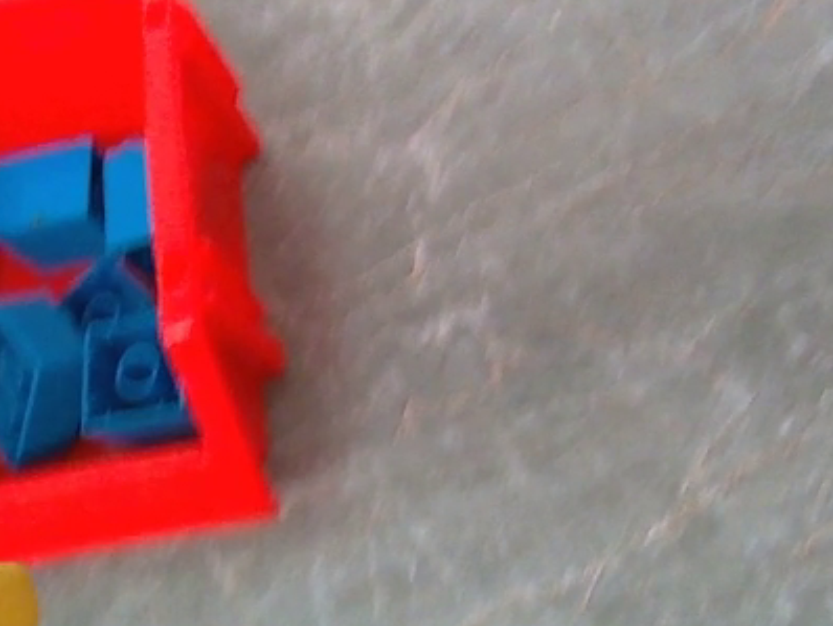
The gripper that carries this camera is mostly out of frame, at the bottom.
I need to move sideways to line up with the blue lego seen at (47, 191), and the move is 140 mm to the left.
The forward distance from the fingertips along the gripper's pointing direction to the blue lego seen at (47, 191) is 203 mm.
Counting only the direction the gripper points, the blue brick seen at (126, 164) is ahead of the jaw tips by 205 mm.
